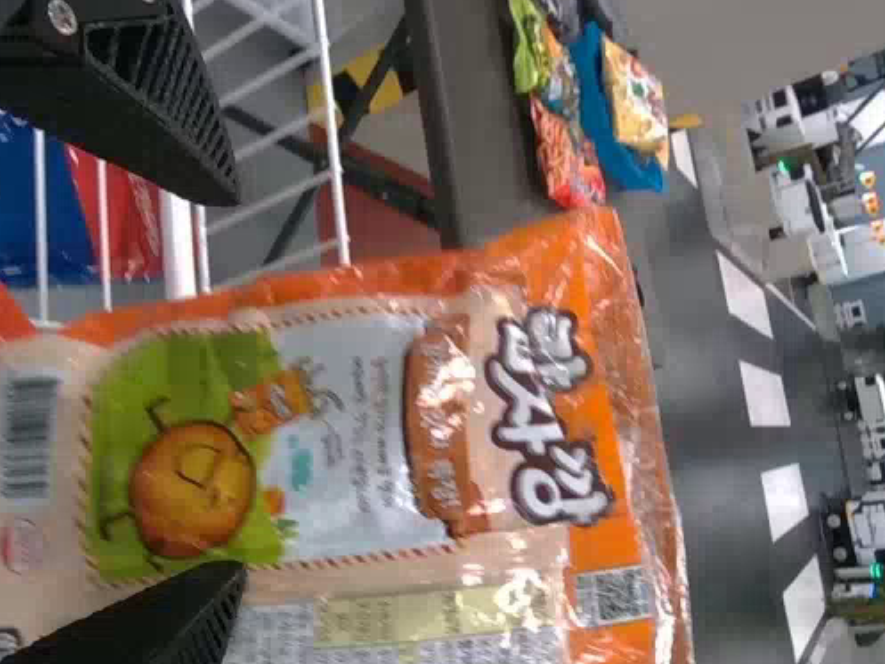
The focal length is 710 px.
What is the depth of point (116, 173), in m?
0.310
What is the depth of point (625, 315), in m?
0.209
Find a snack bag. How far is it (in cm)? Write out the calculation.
Location: (633, 89)
Endpoints: (626, 51), (646, 151)
Size in the image = √((646 - 626)² + (151 - 51)²) = 102 px
True size ≈ 18.1 cm
Distance = focal length · true size / size in the image = 710 · 18.1 / 102 = 126.0 cm
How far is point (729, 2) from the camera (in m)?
1.543
